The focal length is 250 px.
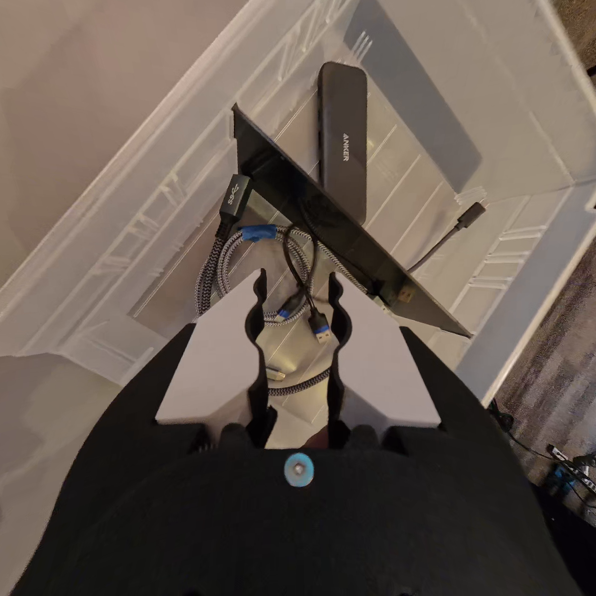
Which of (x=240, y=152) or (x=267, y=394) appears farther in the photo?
(x=240, y=152)

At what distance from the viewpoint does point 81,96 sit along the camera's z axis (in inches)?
6.31

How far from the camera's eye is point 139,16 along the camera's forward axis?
0.538 feet

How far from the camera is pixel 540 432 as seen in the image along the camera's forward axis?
1574 mm

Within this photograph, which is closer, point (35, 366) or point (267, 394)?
point (267, 394)

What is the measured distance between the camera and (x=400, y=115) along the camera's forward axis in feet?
0.725

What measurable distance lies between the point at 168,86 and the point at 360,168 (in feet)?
0.491

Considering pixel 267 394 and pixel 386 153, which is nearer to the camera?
pixel 267 394

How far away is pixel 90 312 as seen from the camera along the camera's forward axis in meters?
0.132

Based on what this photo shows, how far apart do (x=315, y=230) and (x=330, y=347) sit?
0.106 m

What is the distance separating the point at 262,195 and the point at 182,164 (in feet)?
0.277

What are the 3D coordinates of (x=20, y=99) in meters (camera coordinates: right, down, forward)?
(-0.169, -0.121, 0.152)

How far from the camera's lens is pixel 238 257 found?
198mm

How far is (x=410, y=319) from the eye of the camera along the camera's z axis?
22.0cm

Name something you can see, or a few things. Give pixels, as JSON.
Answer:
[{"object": "clear bin", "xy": [97, 225]}, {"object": "braided cable", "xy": [222, 258]}]

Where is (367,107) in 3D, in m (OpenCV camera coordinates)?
(0.059, -0.162, 0.213)

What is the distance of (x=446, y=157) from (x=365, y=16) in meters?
0.127

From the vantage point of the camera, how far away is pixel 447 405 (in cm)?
6.6
